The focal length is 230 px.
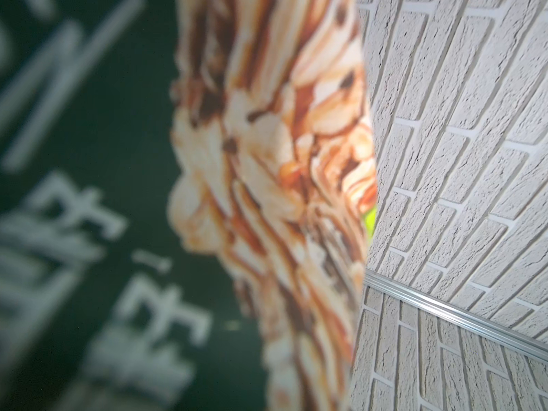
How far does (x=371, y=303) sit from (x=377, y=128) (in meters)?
0.455

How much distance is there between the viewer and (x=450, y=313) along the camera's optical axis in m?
0.641

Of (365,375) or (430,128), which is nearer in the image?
(430,128)

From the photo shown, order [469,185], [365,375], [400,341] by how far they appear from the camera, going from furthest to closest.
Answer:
[400,341] → [365,375] → [469,185]

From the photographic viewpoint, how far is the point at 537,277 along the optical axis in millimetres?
514

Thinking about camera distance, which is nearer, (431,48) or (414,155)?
(431,48)

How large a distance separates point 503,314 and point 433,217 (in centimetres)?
31.3

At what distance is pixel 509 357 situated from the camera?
0.579 metres

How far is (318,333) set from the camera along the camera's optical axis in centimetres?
7.4

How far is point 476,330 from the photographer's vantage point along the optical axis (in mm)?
621

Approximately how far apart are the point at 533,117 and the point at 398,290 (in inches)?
18.64

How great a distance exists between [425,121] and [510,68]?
0.425 ft

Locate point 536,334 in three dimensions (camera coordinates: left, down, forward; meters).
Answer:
(-0.654, 0.297, 0.583)

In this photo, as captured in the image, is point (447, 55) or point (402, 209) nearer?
point (447, 55)

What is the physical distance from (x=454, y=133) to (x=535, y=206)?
0.206 m

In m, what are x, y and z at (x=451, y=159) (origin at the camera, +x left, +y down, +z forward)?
(-0.361, -0.088, 0.471)

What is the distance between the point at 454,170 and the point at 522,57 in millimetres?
190

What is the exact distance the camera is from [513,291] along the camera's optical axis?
55.1cm

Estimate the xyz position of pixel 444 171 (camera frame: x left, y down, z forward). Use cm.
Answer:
(-35.7, -6.8, 48.6)

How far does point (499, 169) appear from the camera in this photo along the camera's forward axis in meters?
0.446

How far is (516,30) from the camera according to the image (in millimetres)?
354

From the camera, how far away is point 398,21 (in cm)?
40.4

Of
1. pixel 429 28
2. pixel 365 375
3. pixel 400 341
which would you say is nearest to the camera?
pixel 429 28
